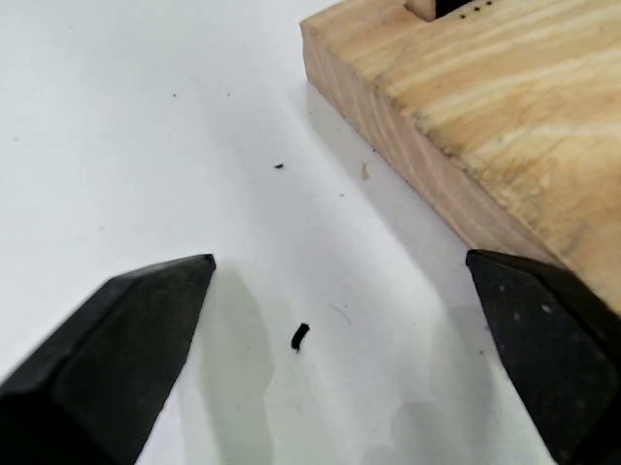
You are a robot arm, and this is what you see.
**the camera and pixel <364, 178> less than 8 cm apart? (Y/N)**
N

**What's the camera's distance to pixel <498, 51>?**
It's roughly 10 cm from the lens.

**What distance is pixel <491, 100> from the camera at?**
The camera is 9 cm from pixel <491, 100>.

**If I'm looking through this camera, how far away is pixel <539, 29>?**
Looks like 10 cm.

